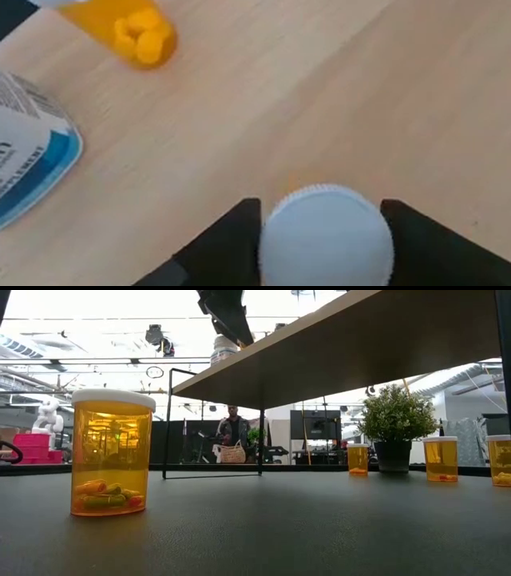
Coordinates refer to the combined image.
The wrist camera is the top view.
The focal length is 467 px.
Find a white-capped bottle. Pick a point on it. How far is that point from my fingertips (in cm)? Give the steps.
Where the fingertips would meet: at (323, 226), depth ≈ 11.0 cm
White-capped bottle: at (323, 251), depth ≈ 8.8 cm
Forward = object depth − fingertip depth = 8.8 − 11.0 = -2.2 cm
Right of the fingertips ≈ -0.2 cm
Down from the fingertips ≈ 0.1 cm
Distance = √(forward² + right² + down²) = √((-2.2)² + (-0.2)² + 0.1²) = 2.2 cm
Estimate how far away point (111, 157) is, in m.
0.16
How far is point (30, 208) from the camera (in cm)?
16.1
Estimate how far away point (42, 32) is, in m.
0.17
